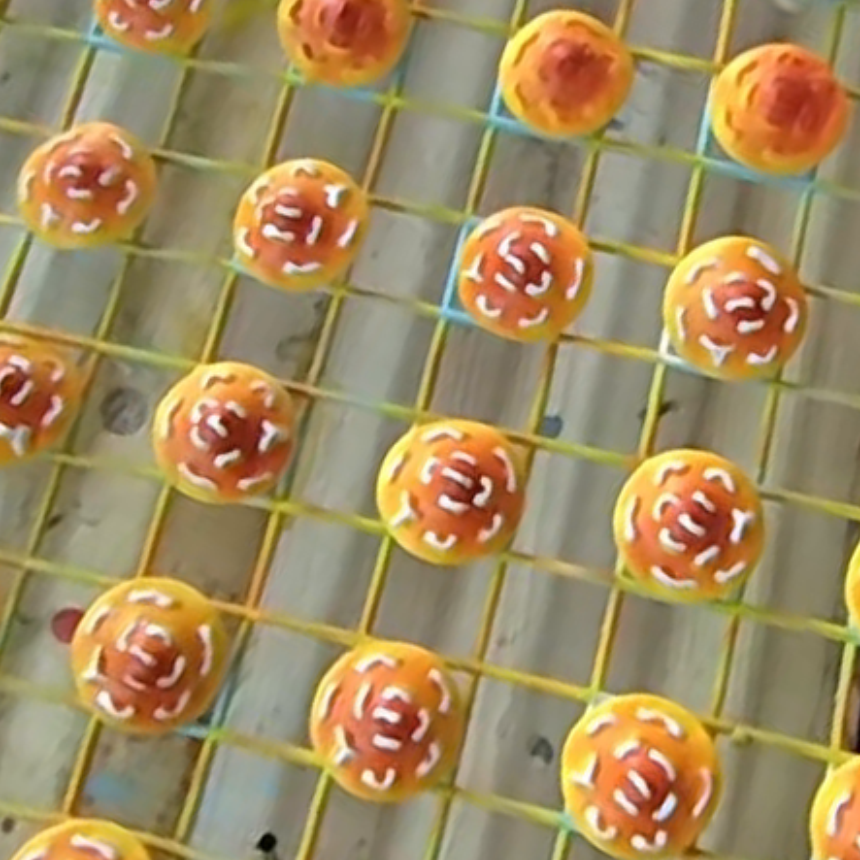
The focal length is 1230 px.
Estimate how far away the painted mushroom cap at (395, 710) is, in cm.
16.3
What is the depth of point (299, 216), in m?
0.177
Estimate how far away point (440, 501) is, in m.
0.167
